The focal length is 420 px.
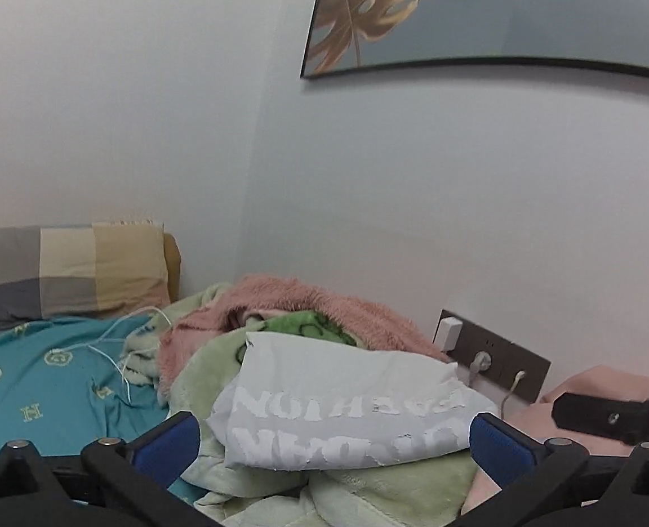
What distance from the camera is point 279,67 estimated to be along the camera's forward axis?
56.66 inches

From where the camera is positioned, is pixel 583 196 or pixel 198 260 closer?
pixel 583 196

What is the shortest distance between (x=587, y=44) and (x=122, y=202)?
4.509 ft

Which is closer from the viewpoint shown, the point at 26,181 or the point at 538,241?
the point at 538,241

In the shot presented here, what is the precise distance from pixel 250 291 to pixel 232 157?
888mm

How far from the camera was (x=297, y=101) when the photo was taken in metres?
1.335

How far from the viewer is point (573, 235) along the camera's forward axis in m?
0.643

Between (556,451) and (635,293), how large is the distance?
646mm

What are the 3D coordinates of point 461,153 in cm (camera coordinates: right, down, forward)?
(28.6, -23.8, 83.9)

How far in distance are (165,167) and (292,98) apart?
49.6cm

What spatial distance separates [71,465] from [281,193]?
135.9cm

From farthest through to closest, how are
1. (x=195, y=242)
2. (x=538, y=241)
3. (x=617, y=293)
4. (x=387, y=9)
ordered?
(x=195, y=242) > (x=387, y=9) > (x=538, y=241) > (x=617, y=293)

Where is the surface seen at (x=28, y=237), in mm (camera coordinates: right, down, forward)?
(-859, -104, 999)

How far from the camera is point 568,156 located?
64.4 cm

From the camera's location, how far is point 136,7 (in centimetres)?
114.7

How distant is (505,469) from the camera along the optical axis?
0.101m

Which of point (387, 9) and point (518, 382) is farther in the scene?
point (387, 9)

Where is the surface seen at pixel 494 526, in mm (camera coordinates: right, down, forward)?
(29, 44, 57)

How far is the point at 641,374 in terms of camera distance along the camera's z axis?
0.523 m

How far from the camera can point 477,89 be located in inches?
31.38

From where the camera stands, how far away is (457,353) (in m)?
0.829

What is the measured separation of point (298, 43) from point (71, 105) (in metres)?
0.802

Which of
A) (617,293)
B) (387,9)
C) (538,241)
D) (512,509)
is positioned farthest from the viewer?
(387,9)
